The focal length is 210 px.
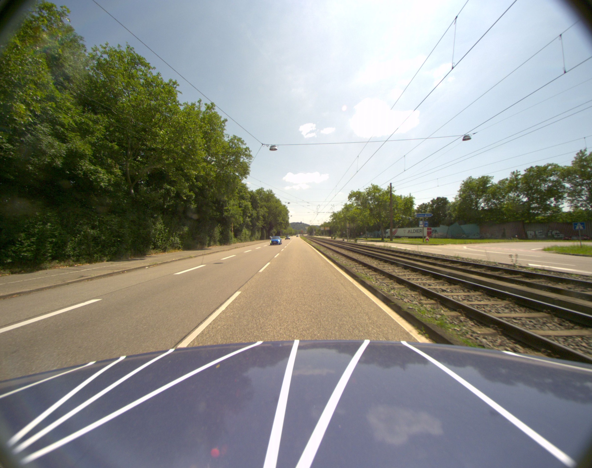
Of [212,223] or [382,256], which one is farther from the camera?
[212,223]

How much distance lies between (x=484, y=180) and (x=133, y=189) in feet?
251

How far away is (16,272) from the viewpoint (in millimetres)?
9073

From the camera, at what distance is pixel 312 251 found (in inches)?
790

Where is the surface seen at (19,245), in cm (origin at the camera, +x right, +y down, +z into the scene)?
(-1249, 40, 934)

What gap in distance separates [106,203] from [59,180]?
8.49 feet

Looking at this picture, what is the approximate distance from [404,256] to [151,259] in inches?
703

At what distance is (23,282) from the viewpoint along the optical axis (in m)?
8.15

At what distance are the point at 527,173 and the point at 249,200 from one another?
6628 centimetres

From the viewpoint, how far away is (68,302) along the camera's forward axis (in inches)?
234

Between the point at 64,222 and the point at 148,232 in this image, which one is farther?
the point at 148,232

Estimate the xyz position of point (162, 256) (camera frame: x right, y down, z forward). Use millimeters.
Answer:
(-11390, 1669, 17580)

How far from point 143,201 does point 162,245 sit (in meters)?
4.13

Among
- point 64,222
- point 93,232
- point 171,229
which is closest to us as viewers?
point 64,222

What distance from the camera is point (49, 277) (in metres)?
8.90

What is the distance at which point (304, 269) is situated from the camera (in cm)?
977

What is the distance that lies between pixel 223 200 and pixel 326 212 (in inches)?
763

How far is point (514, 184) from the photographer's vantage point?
4959 cm

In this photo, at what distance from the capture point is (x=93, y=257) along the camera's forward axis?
1246 centimetres

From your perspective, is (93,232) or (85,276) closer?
(85,276)

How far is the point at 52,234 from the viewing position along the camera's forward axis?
10.5 metres

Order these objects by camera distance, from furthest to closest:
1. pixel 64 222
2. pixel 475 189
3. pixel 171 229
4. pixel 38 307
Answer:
1. pixel 475 189
2. pixel 171 229
3. pixel 64 222
4. pixel 38 307

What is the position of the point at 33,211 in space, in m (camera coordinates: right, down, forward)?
(-12.84, -1.18, 10.10)
